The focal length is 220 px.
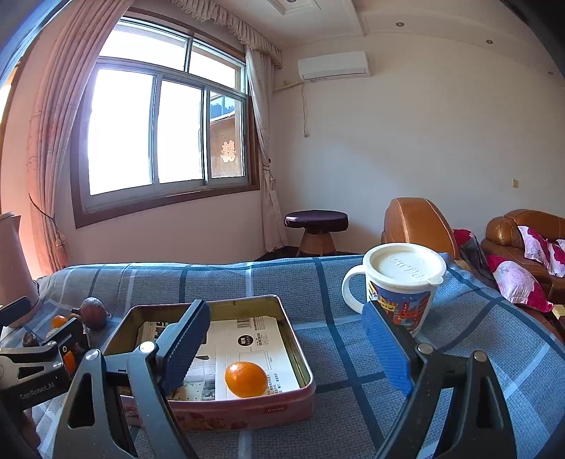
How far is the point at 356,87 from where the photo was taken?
6.030 feet

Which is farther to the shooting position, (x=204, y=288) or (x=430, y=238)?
(x=430, y=238)

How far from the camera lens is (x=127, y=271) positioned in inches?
12.18

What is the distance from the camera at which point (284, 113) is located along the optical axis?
2.257 meters

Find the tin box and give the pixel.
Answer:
(300, 356)

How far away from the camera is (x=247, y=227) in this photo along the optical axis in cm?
219.3

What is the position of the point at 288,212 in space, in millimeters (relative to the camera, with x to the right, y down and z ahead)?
(46, -368, 2580)

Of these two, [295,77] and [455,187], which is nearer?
[455,187]

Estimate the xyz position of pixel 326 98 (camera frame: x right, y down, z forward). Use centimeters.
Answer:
(46.5, -163.0, 201.7)

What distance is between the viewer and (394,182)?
2.004 m

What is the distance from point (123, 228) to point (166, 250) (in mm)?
375

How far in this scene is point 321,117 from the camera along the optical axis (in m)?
2.114

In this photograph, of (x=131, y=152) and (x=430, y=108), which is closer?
(x=131, y=152)

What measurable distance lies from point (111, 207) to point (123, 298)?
3.390 feet

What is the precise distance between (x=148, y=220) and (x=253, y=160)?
1.338m

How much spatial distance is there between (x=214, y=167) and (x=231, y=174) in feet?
0.813

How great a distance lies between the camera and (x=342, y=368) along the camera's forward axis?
7.69 inches

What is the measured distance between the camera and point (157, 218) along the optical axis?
125.6 centimetres

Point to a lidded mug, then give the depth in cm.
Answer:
(403,286), 18.1 cm
